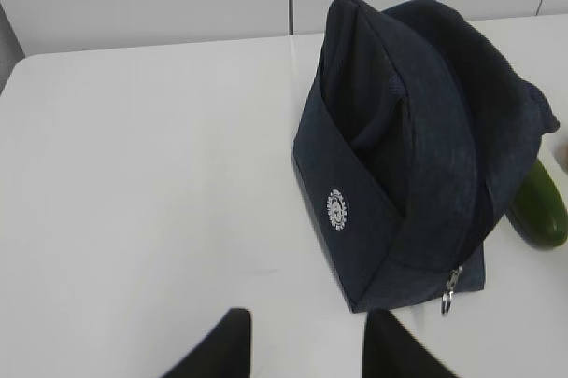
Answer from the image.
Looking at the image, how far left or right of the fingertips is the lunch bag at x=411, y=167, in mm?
61 millimetres right
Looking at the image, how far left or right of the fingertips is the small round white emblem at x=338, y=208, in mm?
29 millimetres right
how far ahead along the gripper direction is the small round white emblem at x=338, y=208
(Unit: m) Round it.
Roughly 0.25 metres
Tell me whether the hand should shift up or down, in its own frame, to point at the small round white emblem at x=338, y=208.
Down
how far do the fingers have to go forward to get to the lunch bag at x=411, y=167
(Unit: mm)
Roughly 155 millimetres
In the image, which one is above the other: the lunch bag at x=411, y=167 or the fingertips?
The lunch bag at x=411, y=167
